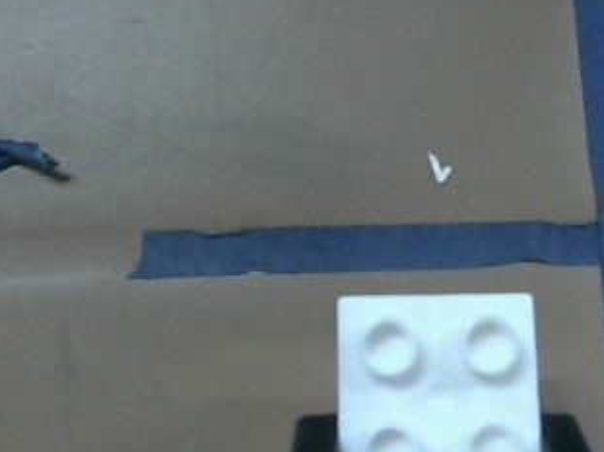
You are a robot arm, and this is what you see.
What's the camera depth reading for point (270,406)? The distance from the camera to point (270,406) is 193 mm.
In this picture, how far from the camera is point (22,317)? Along the camera's viewing axis, point (22,317) is 196 mm out.
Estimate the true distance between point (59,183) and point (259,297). From point (59,183) to point (259,297) it is 50 mm.
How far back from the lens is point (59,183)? The distance between the lens and point (59,183) is 200 mm.
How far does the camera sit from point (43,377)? The picture puts point (43,377) at a depth of 195 mm.
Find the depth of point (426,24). The depth of point (426,24) is 203 mm.
